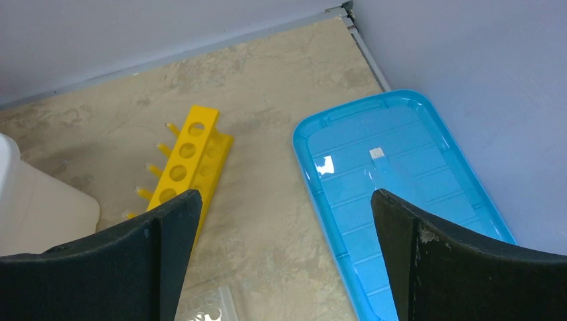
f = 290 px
Operator: Hit the white tub seen at x=50, y=213 sideways toward the farthest side edge of the frame. Which way is that, right or left?
[A] right
[B] left
Robot: [A]
Operator: In an upside-down mirrored copy of this picture, flipped only top to bottom, which half holds the part of the white tub seen at x=50, y=213: right or left?
[A] left
[B] right
Robot: [A]
